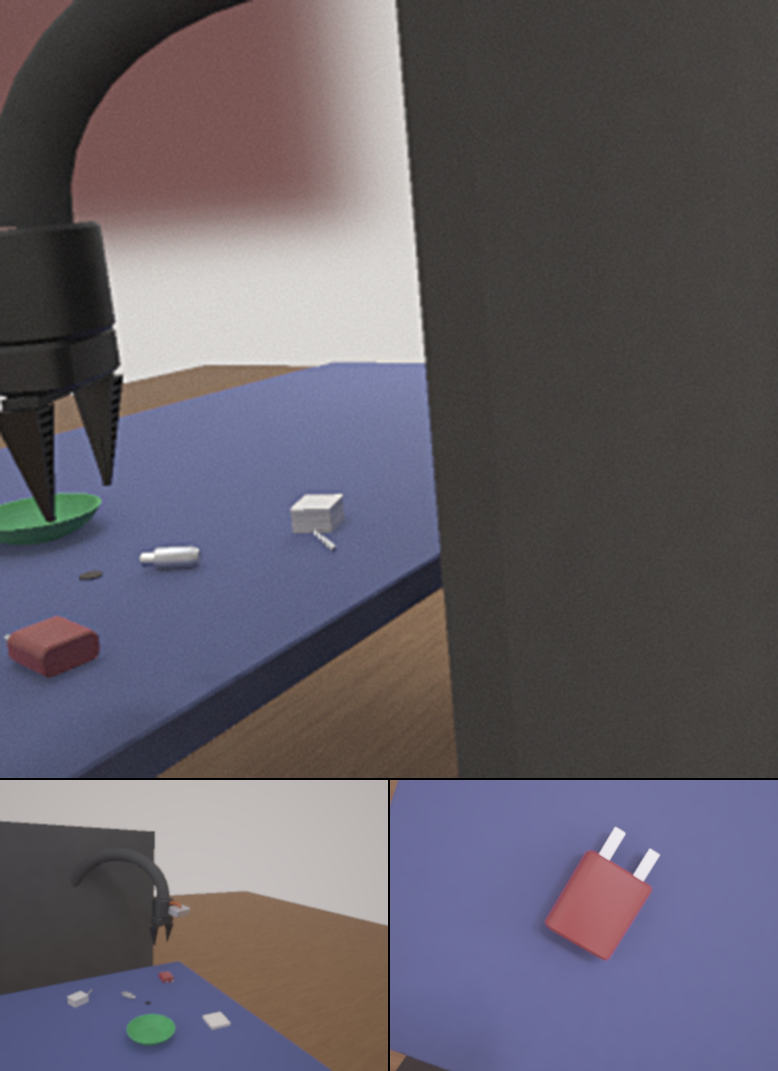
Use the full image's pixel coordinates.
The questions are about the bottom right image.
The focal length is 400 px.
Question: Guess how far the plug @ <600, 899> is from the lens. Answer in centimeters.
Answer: 21.4 cm.

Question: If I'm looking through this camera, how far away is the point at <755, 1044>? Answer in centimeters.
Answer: 25.8 cm.

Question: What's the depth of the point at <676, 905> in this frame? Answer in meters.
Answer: 0.240 m.

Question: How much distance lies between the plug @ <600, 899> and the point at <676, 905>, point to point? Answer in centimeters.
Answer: 5.2 cm.

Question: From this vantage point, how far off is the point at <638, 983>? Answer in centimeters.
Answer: 24.4 cm.

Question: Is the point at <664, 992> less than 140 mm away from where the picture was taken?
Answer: No.

